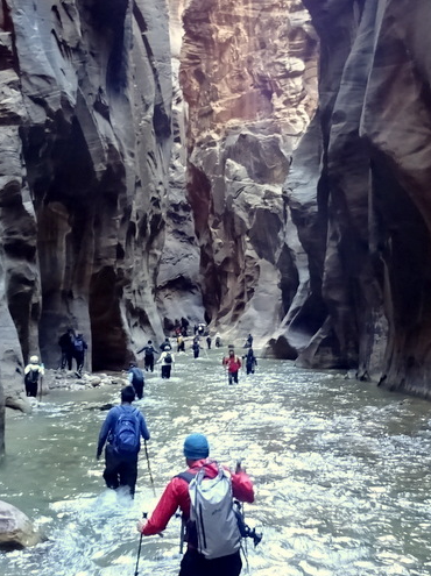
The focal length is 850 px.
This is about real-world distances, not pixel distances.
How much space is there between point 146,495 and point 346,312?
2064cm

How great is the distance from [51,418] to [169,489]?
12217 mm

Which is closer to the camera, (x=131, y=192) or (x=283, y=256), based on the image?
(x=131, y=192)

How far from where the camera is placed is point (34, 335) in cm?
2354

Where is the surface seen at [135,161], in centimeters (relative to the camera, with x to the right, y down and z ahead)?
(-317, -504, 3362)

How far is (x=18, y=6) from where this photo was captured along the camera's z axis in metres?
22.8

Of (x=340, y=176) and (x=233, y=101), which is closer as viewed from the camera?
(x=340, y=176)

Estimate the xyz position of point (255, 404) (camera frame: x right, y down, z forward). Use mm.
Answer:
(909, 2620, 19360)

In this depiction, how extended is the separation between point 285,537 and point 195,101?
200 ft

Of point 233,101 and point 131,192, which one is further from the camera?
point 233,101

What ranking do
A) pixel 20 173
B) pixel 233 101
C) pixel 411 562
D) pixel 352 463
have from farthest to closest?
pixel 233 101 > pixel 20 173 > pixel 352 463 > pixel 411 562

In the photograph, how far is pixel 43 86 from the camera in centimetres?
2320

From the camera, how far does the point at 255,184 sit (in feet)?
182

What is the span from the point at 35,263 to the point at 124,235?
8893mm

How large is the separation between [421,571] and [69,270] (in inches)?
886

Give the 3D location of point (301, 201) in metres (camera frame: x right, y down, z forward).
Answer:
(3.52, -3.55, 34.83)

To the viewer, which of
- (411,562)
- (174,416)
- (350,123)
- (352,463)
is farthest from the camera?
(350,123)

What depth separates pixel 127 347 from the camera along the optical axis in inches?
1264

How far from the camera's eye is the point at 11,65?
73.3 feet

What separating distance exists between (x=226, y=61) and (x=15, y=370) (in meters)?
48.8

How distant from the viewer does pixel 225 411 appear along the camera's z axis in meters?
18.0

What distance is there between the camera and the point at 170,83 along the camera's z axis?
43.1 meters

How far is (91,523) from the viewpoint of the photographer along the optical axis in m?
8.87
